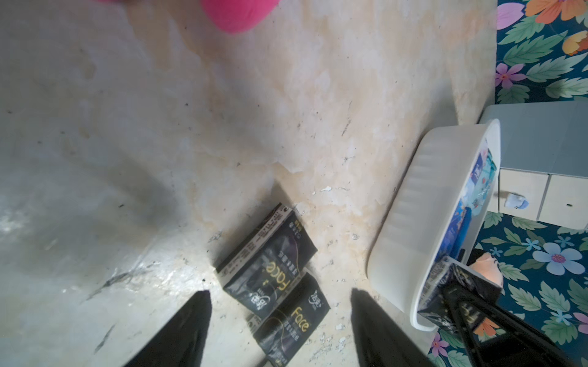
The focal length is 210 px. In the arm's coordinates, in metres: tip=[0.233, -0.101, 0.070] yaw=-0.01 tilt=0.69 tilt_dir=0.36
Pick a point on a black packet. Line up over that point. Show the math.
Black packet: pixel (258, 272)
Going straight down, the gripper lands at: (245, 259)
Error right in the picture ≈ 0.006 m
Error up in the picture ≈ -0.009 m
Picture right, in the arm's axes = (cos(yaw), sin(yaw)) = (cos(-0.01), sin(-0.01)) = (1.000, -0.010)
Picture up, in the arm's axes = (-sin(yaw), cos(yaw)) = (0.010, 1.000)
Move = error right × picture right + error up × picture up = 0.006 × (1.000, -0.010) + (-0.009) × (0.010, 1.000) = (0.006, -0.009) m
Goal = tip + move = (0.233, -0.101) + (0.006, -0.009) = (0.239, -0.110) m
Distance to move = √(0.006² + (-0.009)²) = 0.011 m
Lined up before moving (within 0.02 m)? 0.011 < 0.02, so yes
